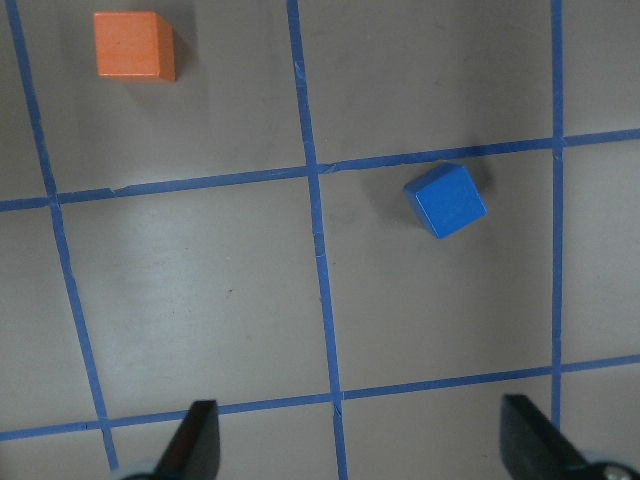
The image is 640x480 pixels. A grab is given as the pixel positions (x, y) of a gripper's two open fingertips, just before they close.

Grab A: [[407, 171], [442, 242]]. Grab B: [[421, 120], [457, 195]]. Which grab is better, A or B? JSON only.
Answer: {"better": "A", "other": "finger_hits_object"}

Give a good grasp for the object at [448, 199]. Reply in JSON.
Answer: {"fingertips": [[406, 217], [475, 179]]}

